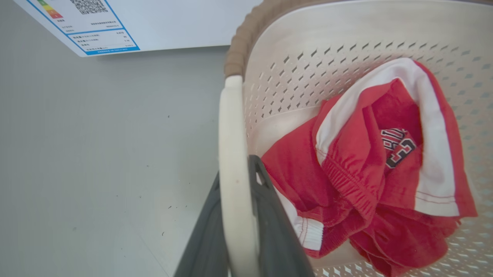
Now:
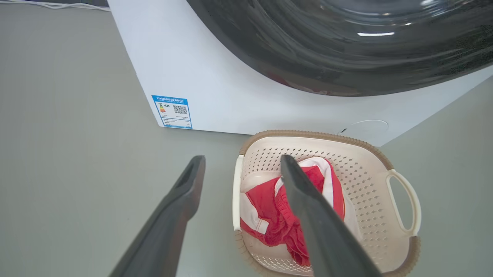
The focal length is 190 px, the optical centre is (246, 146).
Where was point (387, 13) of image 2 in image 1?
out of view
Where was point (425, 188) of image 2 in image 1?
out of view
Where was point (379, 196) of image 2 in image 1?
out of view
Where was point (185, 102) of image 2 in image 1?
out of view
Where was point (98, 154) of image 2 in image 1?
out of view
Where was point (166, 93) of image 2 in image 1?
out of view
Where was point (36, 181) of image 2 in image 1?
out of view
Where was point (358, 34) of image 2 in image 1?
out of view
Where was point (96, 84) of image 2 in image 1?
out of view
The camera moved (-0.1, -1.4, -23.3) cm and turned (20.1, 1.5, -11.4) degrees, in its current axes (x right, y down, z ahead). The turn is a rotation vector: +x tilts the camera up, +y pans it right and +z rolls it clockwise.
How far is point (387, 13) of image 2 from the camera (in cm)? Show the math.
In image 1: out of view, so can't triangulate
Depth by eye ~ 23.5 cm
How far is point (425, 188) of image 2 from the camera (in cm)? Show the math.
In image 1: out of view, so can't triangulate
Depth by eye ~ 56.1 cm
